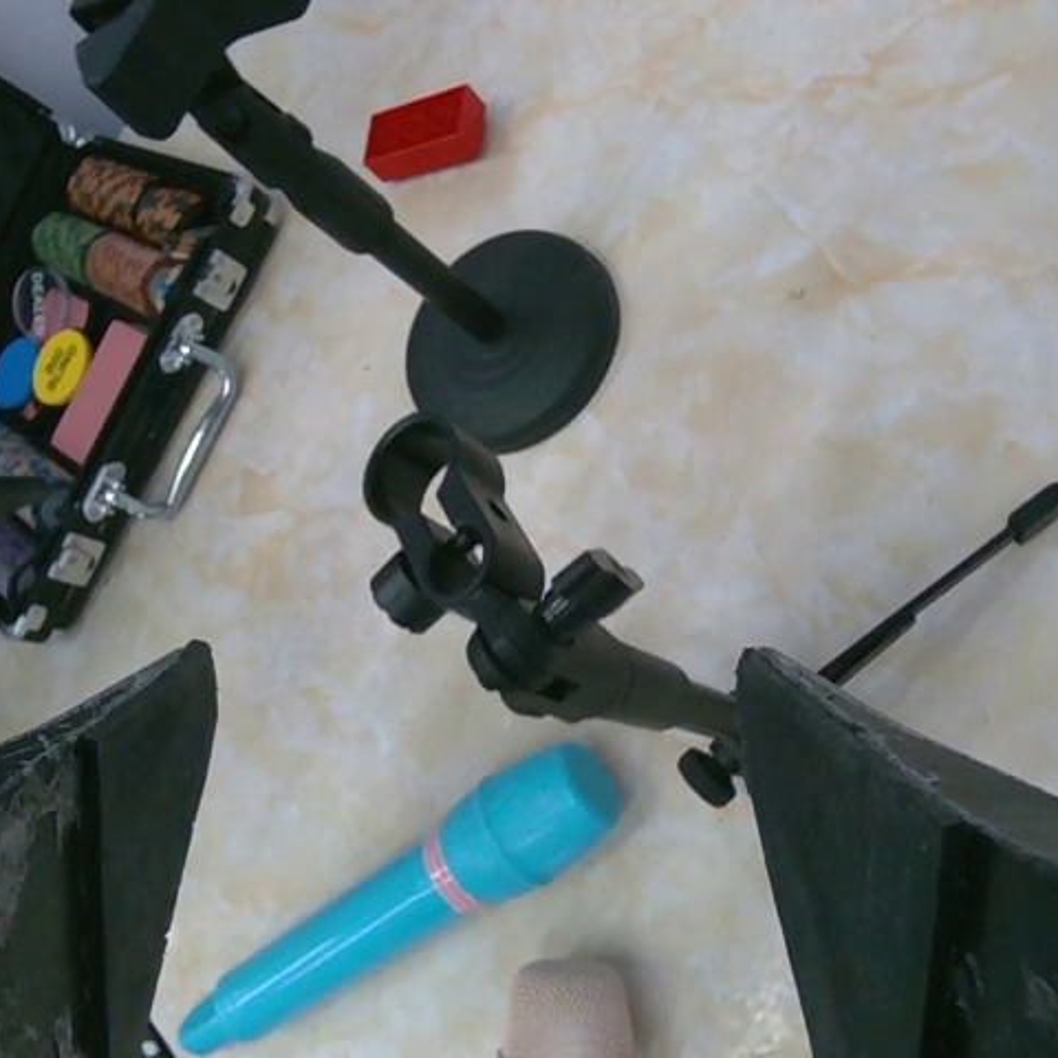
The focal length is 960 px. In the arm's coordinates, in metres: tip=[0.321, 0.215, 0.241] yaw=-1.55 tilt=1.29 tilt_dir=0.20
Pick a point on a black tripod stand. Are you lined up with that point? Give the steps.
Black tripod stand: at (567, 673)
Spot straight below the gripper: (814, 797)
Offset right in the image: about -0.013 m
Offset up in the image: about 0.012 m
Image right, in the arm's axes = (cos(yaw), sin(yaw)) = (cos(-1.55), sin(-1.55)) = (0.021, -1.000)
Image up, in the arm's axes = (-sin(yaw), cos(yaw)) = (1.000, 0.021)
Move = offset right * image right + offset up * image up = -0.013 * (0.021, -1.000) + 0.012 * (1.000, 0.021) = (0.012, 0.013) m
Target = tip + move = (0.321, 0.215) + (0.012, 0.013) = (0.333, 0.228) m
Length of the move = sqrt(0.012^2 + 0.013^2) = 0.018 m
Lined up (within 0.02 m)? 0.018 < 0.02, so yes
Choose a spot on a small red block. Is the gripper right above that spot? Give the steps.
Small red block: at (433, 131)
Spot straight below the gripper: (814, 797)
Offset right in the image: about -0.149 m
Offset up in the image: about 0.340 m
Image right, in the arm's axes = (cos(yaw), sin(yaw)) = (cos(-1.55), sin(-1.55)) = (0.021, -1.000)
Image up, in the arm's axes = (-sin(yaw), cos(yaw)) = (1.000, 0.021)
Move = offset right * image right + offset up * image up = -0.149 * (0.021, -1.000) + 0.340 * (1.000, 0.021) = (0.337, 0.156) m
Target = tip + move = (0.321, 0.215) + (0.337, 0.156) = (0.658, 0.371) m
Length of the move = sqrt(0.337^2 + 0.156^2) = 0.371 m
Lined up (within 0.02 m)? 0.371 >= 0.02, so no
